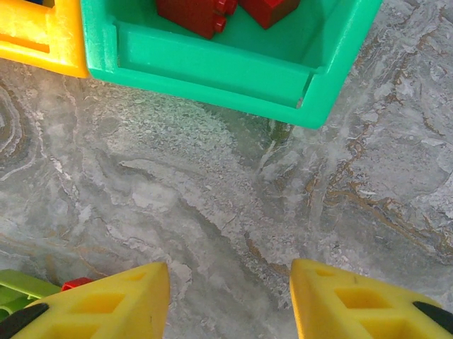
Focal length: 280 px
Self-check: in my camera frame, up or down to aim at the green bin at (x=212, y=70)? up
hmm, the lime lego... left of my hand or right? left
Using the camera on my hand, how far up or down is the lime lego from where I point? down 2.4cm
In the left-right direction, how far is the green bin from the fingers? left 0.8cm
How far in the gripper's pointing direction does the lime lego lie beyond the fingertips? 1.6cm
